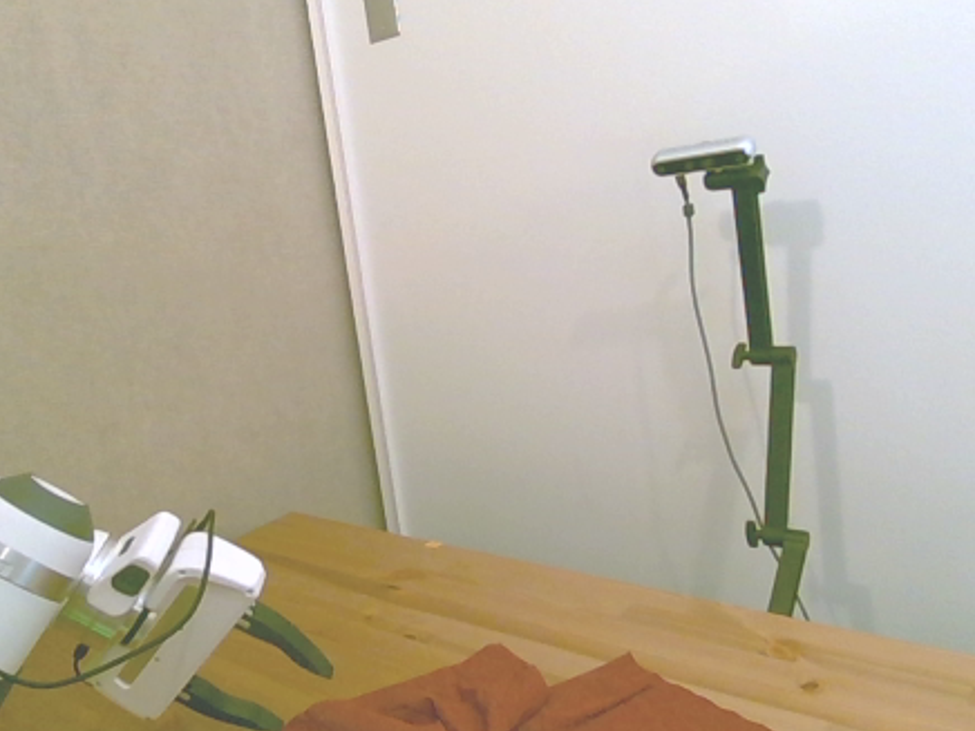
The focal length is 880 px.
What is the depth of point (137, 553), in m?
0.70
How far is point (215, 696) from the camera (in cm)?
79.1
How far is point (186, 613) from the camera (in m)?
0.73
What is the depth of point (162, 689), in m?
0.78
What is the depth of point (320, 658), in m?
0.77
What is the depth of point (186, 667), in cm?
76.2
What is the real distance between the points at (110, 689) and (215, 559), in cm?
18.0
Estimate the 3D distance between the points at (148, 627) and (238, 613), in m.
0.08
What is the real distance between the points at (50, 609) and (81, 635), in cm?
9.3
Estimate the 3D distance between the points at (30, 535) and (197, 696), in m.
0.25
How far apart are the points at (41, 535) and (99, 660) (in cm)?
19.8
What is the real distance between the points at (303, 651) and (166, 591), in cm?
12.9
